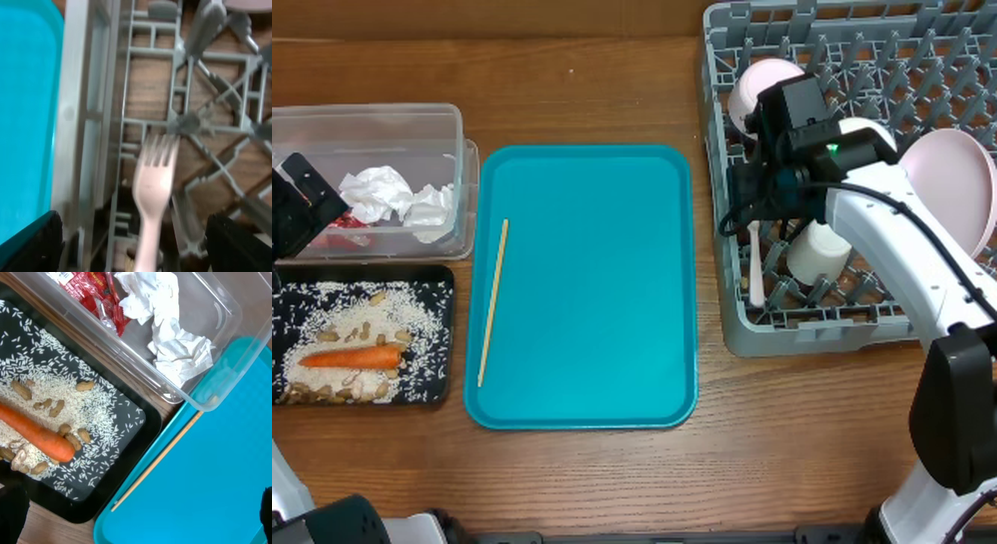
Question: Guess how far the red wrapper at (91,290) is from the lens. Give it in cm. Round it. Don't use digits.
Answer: Thirty-one centimetres.

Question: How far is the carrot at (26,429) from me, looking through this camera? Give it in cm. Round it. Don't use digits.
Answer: Thirty-one centimetres.

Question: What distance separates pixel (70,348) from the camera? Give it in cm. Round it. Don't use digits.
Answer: Thirty-three centimetres.

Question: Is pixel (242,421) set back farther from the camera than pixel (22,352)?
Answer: Yes.

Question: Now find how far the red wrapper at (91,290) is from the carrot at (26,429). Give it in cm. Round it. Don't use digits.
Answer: Nineteen centimetres.

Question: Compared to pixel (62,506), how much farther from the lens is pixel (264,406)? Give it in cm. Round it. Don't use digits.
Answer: Seven centimetres.

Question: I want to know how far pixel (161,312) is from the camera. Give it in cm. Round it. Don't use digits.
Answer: Thirty-one centimetres.

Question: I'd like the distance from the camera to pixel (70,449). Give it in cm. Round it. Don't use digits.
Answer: Thirty-two centimetres.

